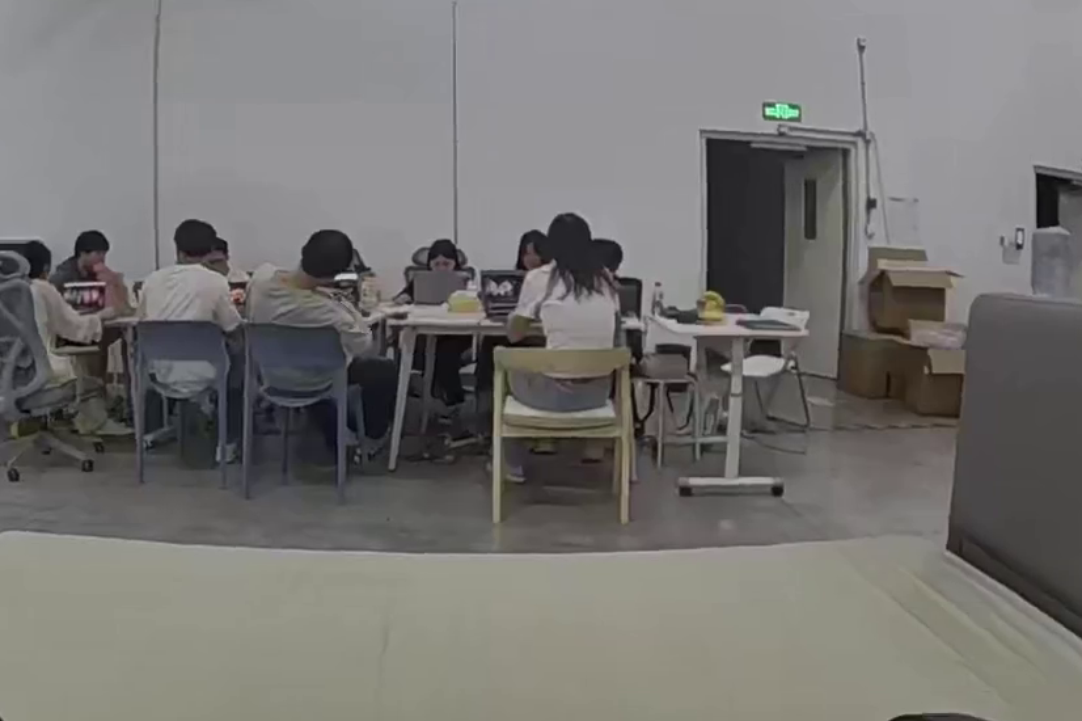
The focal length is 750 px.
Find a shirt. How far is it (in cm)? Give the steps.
Location: (283, 295)
Opposite edges: (249, 287), (371, 332)
Size in the image = sqrt((371 - 249)^2 + (332 - 287)^2) = 130 px
Actual size ≈ 55.7 cm
Depth = focal length * actual size / size in the image = 750 * 55.7 / 130 = 321.3 cm
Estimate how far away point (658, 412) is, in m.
4.188
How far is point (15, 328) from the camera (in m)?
3.359
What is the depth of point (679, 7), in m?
5.691
